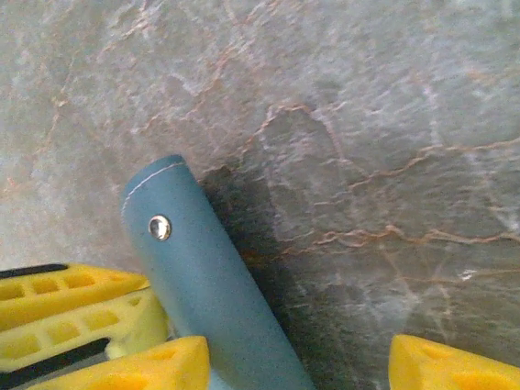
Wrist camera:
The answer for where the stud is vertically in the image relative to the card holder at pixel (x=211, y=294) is up.
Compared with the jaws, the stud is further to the left in the image.
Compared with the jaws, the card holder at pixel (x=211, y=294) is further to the left in the image.
